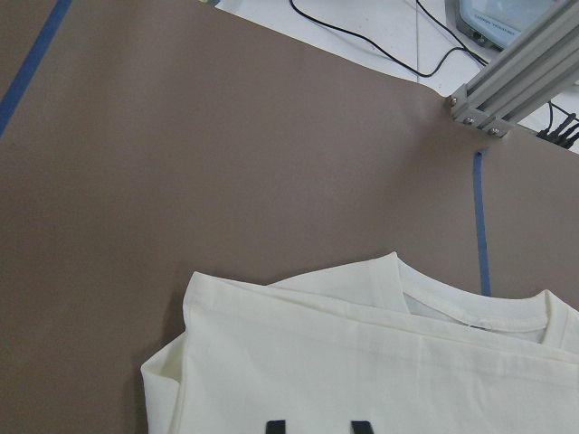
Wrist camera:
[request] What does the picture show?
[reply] A white garment, partly folded, lies on a brown surface marked with blue strips, with a metal post near the top right.
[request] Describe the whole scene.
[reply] A white garment with a visible neckline lies on a brown surface, and two dark gripper tips poke in at the bottom edge. Blue strips run along the surface on the left and right. Past the far edge are a metal post, black cables, a pale floor and a light blue translucent object.
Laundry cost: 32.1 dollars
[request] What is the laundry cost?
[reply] 32.1 dollars
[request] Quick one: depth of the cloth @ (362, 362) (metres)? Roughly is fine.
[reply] Roughly 0.30m from the viewpoint.
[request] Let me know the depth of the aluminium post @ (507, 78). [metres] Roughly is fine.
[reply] Maybe 0.38m.
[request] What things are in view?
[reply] A white garment, a brown surface with blue strips, a metal post, black cables, a pale blue translucent object and two dark gripper tips.
